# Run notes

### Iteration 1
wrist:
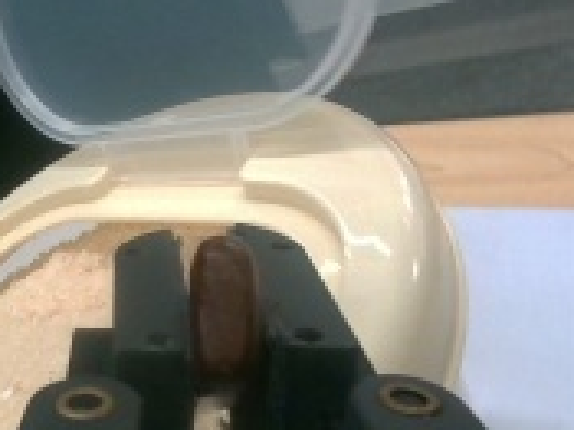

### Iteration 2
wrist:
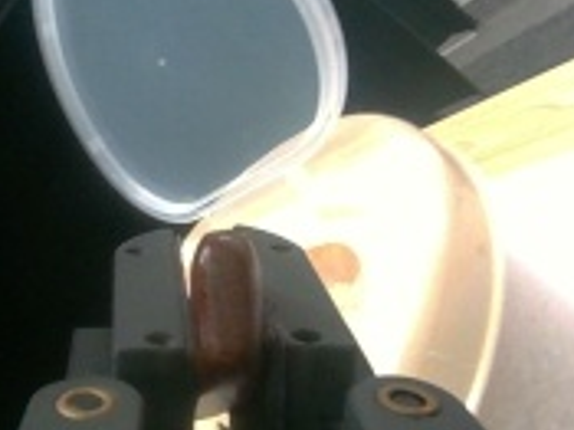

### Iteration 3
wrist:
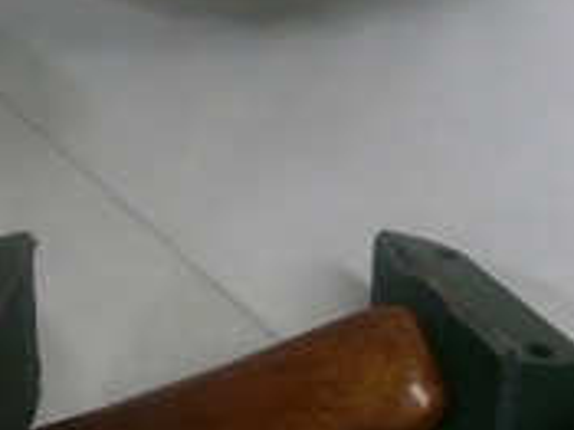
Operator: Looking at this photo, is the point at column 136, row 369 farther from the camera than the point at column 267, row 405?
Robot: Yes.
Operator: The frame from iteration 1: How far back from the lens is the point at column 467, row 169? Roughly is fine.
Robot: The z-distance from the camera to the point at column 467, row 169 is 45 cm.
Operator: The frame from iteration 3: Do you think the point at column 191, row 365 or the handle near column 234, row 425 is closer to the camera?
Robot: Looking at the point at column 191, row 365 and the handle near column 234, row 425, what sits nearer the lens is the handle near column 234, row 425.
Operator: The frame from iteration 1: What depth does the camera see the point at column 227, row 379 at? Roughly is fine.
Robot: From where the picture was taken, the point at column 227, row 379 is about 9 cm away.
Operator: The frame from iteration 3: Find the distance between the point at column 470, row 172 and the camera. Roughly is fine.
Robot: The camera sees the point at column 470, row 172 at a depth of 13 cm.
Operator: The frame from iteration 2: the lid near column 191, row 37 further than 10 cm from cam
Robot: Yes.
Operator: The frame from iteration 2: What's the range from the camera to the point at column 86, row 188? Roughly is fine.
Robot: The point at column 86, row 188 has a depth from the camera of 128 cm.
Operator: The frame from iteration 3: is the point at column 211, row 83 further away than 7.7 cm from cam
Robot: Yes.
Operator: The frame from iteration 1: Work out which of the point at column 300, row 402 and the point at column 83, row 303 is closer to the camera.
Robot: Looking at the point at column 300, row 402 and the point at column 83, row 303, the camera sits closer to the point at column 300, row 402.
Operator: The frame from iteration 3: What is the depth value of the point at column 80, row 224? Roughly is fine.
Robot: Relative to the camera, the point at column 80, row 224 sits at a depth of 13 cm.
